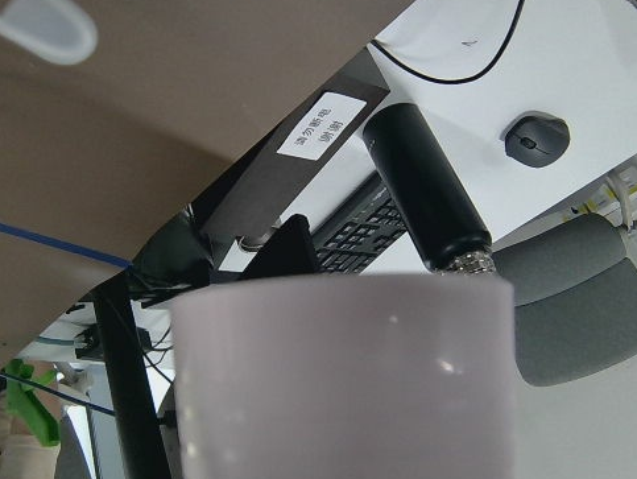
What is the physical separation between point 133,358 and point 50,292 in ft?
0.45

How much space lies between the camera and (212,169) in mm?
489

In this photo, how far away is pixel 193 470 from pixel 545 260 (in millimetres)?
1843

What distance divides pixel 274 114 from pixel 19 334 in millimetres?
356

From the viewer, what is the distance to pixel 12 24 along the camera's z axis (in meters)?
0.33

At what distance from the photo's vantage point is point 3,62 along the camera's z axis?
34.5 cm

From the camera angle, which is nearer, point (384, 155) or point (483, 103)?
point (384, 155)

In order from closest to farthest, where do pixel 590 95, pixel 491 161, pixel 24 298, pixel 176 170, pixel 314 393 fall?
pixel 314 393
pixel 176 170
pixel 24 298
pixel 590 95
pixel 491 161

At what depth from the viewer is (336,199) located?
0.78 meters

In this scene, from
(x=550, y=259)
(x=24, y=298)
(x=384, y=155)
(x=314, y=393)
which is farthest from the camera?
(x=550, y=259)

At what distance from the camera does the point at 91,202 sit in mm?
472

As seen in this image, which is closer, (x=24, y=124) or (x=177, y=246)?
(x=24, y=124)

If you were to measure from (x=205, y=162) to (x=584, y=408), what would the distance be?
6.631 ft

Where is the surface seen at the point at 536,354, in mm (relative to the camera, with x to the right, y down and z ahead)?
(636, 336, 1811)

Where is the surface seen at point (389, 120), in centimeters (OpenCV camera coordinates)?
(7.6, -12.7, 65.5)

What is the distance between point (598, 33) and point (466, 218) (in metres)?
0.28

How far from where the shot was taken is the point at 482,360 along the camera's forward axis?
0.13m

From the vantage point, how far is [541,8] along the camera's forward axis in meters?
0.62

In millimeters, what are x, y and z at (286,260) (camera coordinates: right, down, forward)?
(-28, 18, 529)

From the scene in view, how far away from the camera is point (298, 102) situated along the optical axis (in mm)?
457

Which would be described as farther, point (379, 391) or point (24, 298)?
point (24, 298)

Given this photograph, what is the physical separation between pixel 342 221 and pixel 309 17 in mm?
422

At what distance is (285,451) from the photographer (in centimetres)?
11.1
